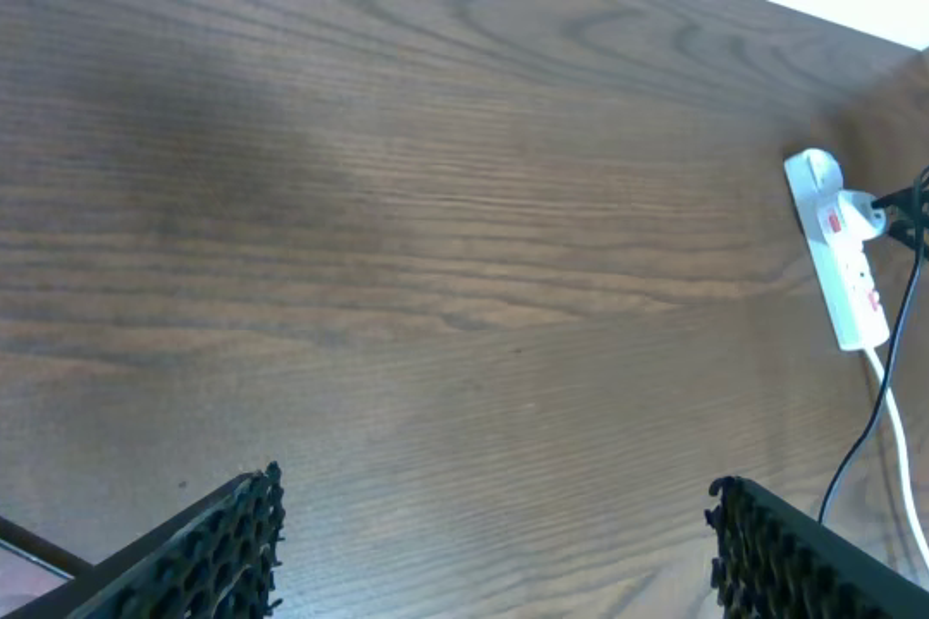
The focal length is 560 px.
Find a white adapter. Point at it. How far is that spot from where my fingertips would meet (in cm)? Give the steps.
Where the fingertips would meet: at (506, 508), depth ≈ 9.5 cm
White adapter: at (842, 222), depth ≈ 52.6 cm
Forward = object depth − fingertip depth = 52.6 − 9.5 = 43.1 cm
Right of the fingertips ≈ 31.3 cm
Down from the fingertips ≈ -11.7 cm
Total distance = √(forward² + right² + down²) = √(43.1² + 31.3² + (-11.7)²) = 54.5 cm
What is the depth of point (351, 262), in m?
0.329
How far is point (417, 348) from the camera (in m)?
0.336
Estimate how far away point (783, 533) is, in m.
0.073
